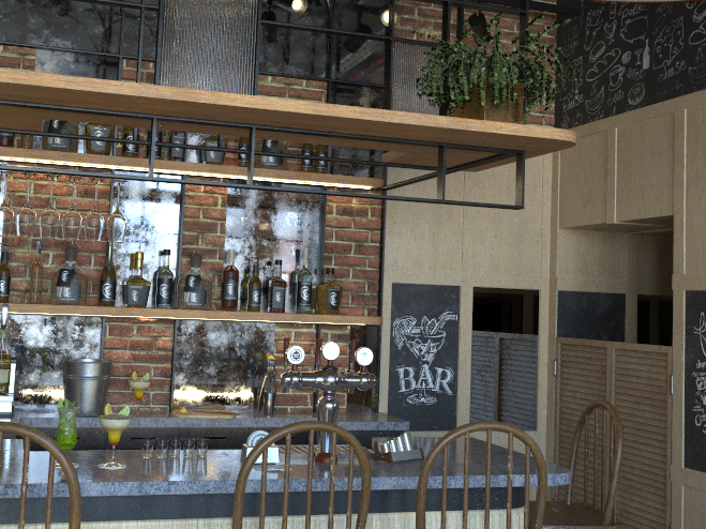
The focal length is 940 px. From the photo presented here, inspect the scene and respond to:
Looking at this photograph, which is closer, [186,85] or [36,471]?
[36,471]

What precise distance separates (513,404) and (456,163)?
175cm

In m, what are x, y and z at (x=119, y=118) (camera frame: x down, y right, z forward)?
(-0.51, -0.81, 3.22)

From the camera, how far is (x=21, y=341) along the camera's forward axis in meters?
4.34

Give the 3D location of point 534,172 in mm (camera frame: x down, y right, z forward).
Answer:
(-512, 1006, 5279)

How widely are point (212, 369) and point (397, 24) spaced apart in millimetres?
2069

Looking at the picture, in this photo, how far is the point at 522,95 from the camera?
11.0 ft

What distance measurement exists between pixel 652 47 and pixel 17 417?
133 inches

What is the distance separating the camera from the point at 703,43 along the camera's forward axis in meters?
4.20

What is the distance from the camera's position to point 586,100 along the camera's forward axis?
5045mm

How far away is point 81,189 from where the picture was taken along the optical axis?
445 centimetres

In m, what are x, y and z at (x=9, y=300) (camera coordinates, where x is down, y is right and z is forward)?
(0.16, -1.55, 4.23)

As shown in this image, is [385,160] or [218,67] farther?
[385,160]

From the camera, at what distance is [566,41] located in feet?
17.2

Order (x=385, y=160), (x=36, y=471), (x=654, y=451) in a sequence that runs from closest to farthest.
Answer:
(x=36, y=471) < (x=385, y=160) < (x=654, y=451)

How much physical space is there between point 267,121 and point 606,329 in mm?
2849

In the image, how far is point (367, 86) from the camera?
4942 millimetres

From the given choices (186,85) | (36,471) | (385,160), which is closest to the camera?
(36,471)

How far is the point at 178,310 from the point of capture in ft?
14.5

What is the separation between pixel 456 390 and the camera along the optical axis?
5083mm

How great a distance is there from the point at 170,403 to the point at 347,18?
2.17 m

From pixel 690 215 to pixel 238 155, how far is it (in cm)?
212
